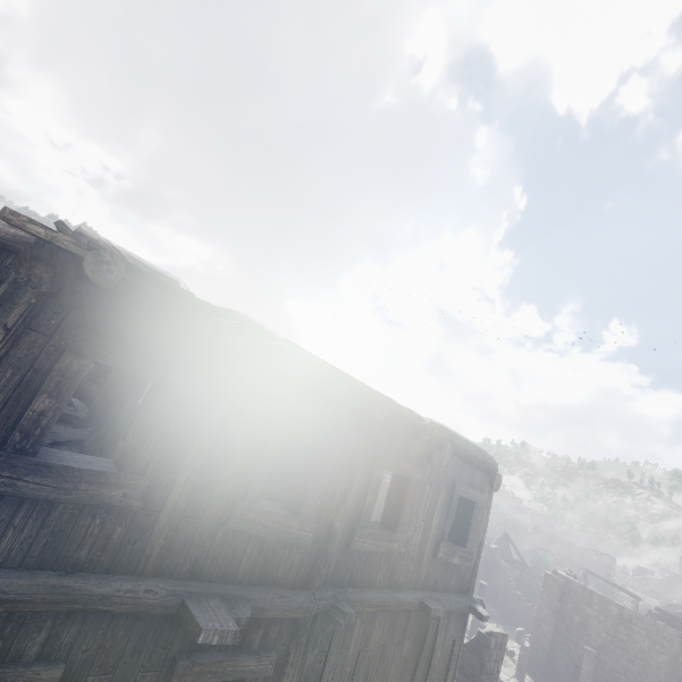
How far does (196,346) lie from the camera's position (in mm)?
4045

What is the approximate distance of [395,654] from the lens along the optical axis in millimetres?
6164

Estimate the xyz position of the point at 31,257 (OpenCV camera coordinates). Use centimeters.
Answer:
(-265, -72, 307)

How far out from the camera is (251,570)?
4504 millimetres

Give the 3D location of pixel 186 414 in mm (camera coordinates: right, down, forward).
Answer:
(-1701, 817, 3985)

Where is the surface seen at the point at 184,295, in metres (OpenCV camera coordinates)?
(-1.25, -0.36, 2.89)

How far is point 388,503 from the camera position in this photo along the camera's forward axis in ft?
21.2

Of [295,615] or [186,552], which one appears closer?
[186,552]

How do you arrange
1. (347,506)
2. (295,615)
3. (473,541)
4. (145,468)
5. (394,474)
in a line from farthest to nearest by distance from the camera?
(473,541)
(394,474)
(347,506)
(295,615)
(145,468)

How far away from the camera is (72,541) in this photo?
10.8ft

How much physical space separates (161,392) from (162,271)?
1.28 metres

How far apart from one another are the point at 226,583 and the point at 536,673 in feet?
107

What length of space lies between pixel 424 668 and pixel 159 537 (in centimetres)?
604

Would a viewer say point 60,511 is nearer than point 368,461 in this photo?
Yes

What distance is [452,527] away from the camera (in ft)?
25.8

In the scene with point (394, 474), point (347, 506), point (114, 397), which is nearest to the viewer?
point (347, 506)

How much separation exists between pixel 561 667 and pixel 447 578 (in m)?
27.8

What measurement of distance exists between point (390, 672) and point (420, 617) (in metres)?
0.94

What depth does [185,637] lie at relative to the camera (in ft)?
13.0

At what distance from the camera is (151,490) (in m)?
3.74

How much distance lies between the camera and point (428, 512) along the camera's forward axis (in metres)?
6.78

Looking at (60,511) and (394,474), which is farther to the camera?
(394,474)

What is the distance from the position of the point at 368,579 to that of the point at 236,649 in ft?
7.23
